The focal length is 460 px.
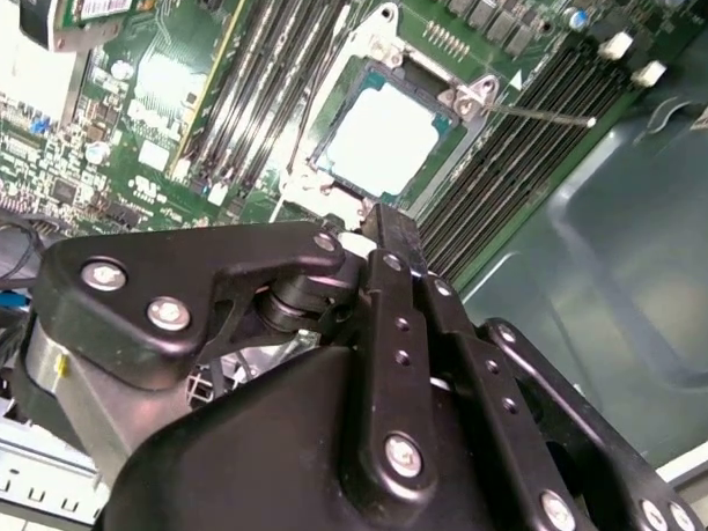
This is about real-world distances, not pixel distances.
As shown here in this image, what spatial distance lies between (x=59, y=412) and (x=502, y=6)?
209 millimetres

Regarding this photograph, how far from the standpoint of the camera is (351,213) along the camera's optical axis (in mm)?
240

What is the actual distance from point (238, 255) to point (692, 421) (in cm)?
13.3

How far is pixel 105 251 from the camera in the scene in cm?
7.4

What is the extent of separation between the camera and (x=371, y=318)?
9.1 cm

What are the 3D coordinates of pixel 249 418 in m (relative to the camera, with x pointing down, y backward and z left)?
(0.022, -0.064, 0.015)

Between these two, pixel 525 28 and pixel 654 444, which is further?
pixel 525 28

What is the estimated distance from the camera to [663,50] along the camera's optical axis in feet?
0.659

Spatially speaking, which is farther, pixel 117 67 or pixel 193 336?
pixel 117 67

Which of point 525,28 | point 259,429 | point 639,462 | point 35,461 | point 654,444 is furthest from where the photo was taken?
point 35,461

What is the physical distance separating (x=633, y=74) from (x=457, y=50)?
75 millimetres

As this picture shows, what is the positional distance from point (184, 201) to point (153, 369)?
199mm

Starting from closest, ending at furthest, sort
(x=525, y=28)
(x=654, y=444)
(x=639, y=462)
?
1. (x=639, y=462)
2. (x=654, y=444)
3. (x=525, y=28)

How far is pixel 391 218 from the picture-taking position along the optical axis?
0.156 meters

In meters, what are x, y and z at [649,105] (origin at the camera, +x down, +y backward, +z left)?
(-0.072, -0.206, -0.134)

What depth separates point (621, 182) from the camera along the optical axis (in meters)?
0.205

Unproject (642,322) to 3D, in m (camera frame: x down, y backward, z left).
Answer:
(0.020, -0.162, -0.103)

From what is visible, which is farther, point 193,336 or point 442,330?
point 442,330

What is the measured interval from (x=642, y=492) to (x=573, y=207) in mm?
168

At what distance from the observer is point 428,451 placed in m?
0.065

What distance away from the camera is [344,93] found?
213 mm

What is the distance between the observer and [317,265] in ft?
0.346
